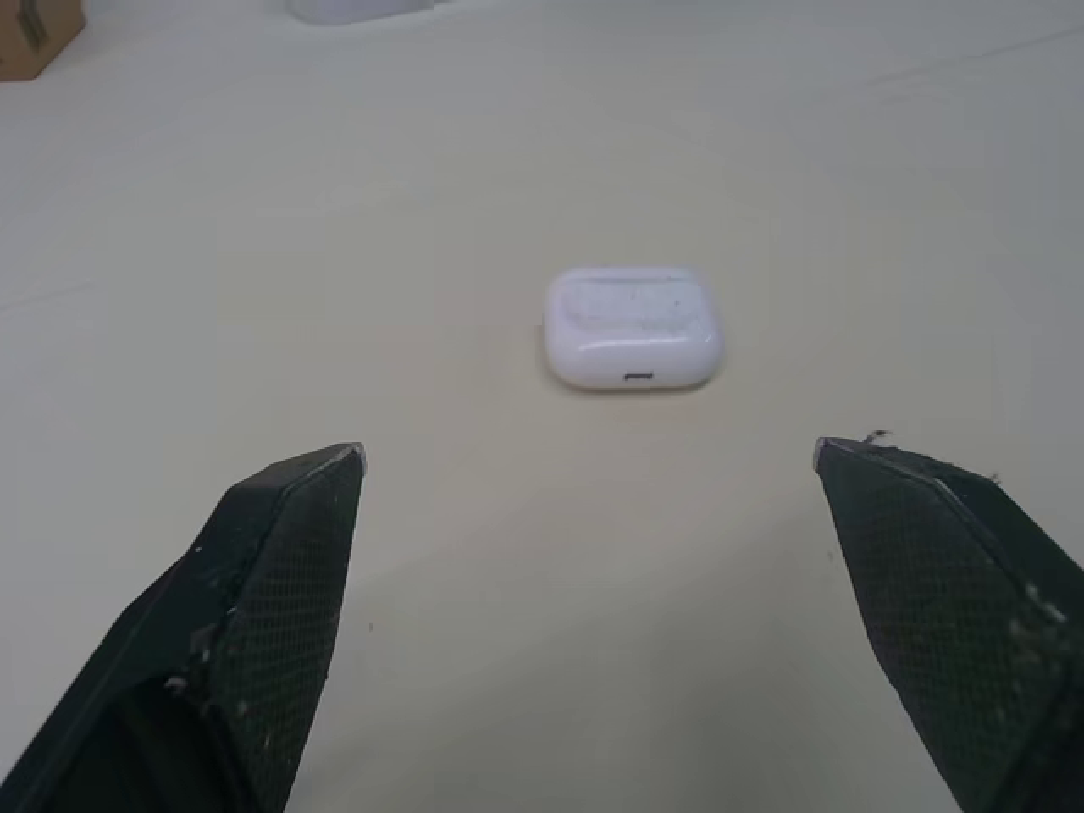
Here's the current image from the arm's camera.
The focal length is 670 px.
### How wide is the case at (632,327), so I know how far to open the claw, in centimetres? Round it. Say it as you would aloud.
Five centimetres.

### the depth at the case at (632,327), in centimetres? Round it. Say it as you would aloud.
Twenty centimetres.

